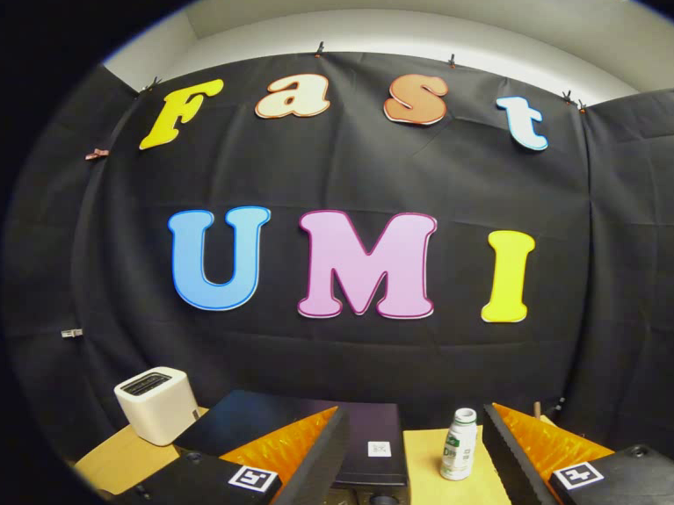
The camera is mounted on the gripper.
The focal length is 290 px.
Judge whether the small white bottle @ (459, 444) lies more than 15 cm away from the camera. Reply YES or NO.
YES
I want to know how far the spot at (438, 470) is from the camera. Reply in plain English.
Approximately 38.5 cm.
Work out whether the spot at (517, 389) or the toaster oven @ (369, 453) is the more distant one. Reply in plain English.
The spot at (517, 389) is the farther one.
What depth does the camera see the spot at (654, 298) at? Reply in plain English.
44.1 cm, roughly.
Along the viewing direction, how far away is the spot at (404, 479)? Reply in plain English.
It's 22.2 cm away.
